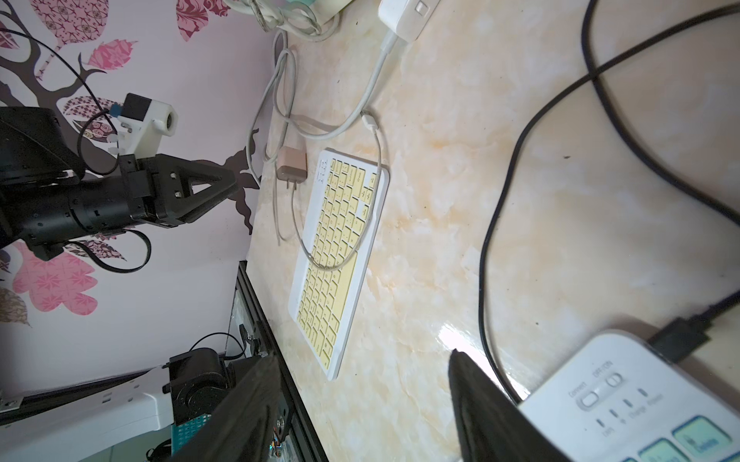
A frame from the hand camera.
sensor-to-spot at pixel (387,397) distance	24.7 cm
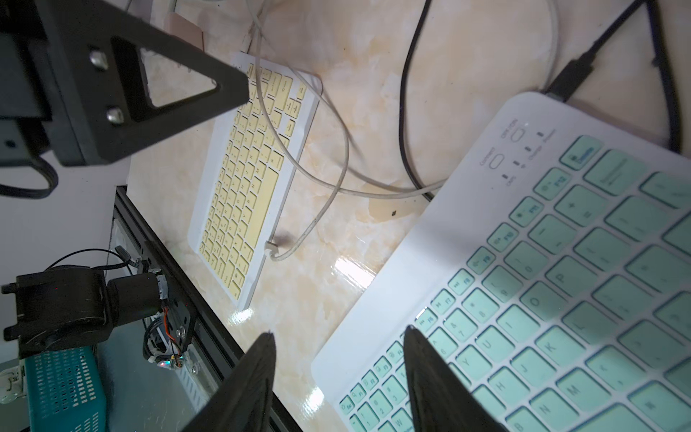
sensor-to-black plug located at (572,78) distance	11.9 cm
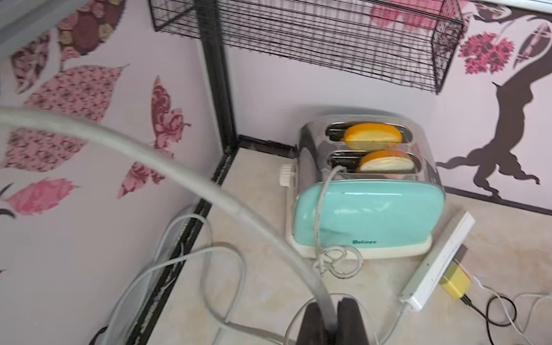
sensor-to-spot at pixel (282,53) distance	60.5 cm
